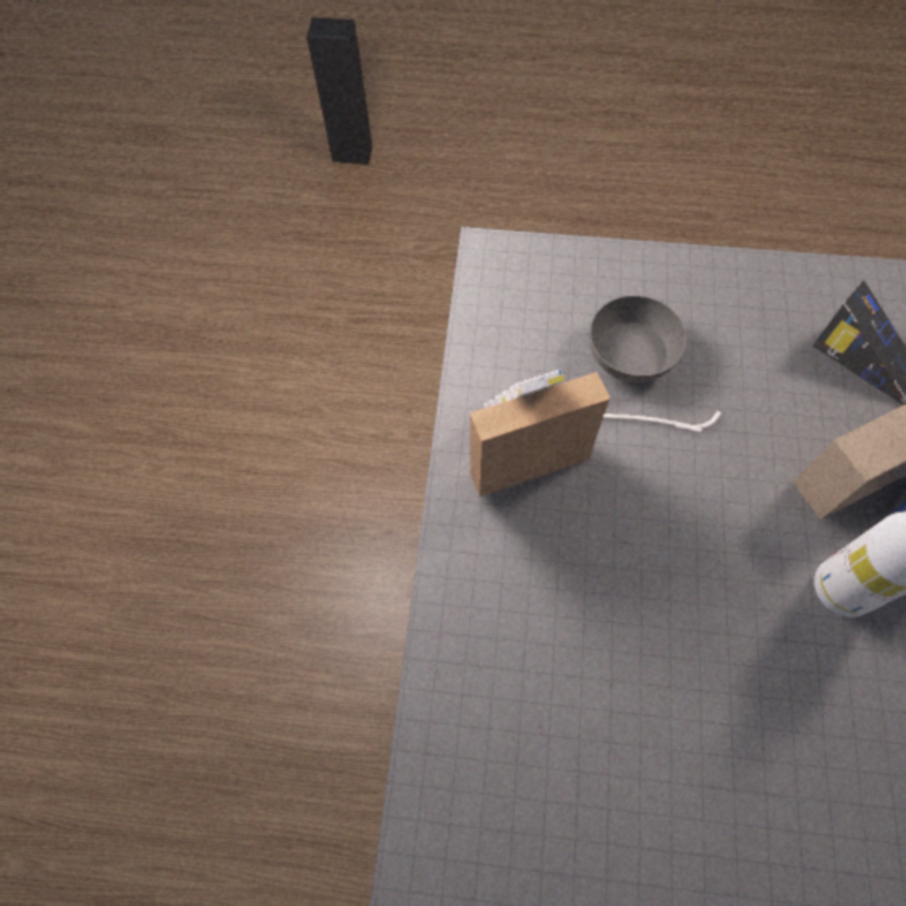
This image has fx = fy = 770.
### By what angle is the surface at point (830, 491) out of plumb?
Around 0°.

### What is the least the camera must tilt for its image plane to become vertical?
Around 65°.

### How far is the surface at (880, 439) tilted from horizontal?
Around 0°.

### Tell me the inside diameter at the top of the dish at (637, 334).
Around 0.115 m.

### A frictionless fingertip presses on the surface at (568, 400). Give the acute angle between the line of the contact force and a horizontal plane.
Around 90°.

